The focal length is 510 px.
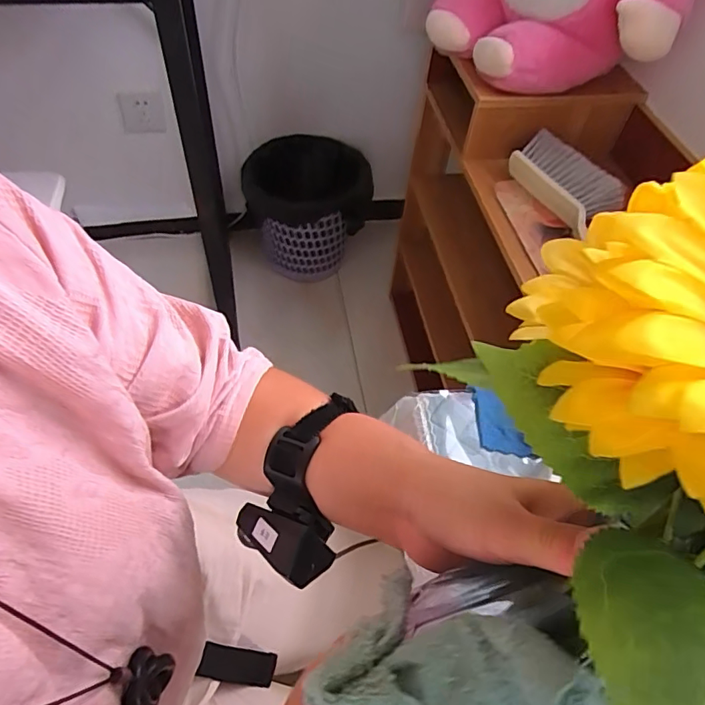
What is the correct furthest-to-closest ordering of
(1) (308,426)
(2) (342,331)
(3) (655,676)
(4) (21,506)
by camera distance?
(2) (342,331) → (1) (308,426) → (4) (21,506) → (3) (655,676)

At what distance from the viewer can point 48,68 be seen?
1.118 meters

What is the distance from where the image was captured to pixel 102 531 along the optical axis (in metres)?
0.244

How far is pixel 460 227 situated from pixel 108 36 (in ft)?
2.633

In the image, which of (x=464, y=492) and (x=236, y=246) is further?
(x=236, y=246)

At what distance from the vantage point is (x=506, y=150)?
2.626 feet

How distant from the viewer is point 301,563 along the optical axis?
28.5 centimetres

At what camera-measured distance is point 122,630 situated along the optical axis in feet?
0.845

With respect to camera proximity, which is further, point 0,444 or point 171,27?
point 171,27

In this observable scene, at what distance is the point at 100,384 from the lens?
0.768 feet

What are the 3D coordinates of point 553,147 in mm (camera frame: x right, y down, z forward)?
(267, -272, 702)

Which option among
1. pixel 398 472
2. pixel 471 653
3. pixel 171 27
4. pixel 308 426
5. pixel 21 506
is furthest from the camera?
pixel 171 27

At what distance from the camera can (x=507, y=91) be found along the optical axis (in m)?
0.700

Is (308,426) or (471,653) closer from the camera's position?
(471,653)

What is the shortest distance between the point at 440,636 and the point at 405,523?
0.069m

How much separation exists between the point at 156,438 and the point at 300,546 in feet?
0.381

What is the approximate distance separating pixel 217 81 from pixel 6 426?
1135mm

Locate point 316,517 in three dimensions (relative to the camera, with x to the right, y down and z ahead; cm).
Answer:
(-2.2, 10.1, 30.2)

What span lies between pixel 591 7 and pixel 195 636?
0.775 meters

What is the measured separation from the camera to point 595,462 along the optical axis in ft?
0.474

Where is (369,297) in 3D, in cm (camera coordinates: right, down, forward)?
(5.2, -16.9, 161.2)

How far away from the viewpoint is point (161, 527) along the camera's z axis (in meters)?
0.297

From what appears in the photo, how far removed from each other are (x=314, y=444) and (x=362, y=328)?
4.471 ft
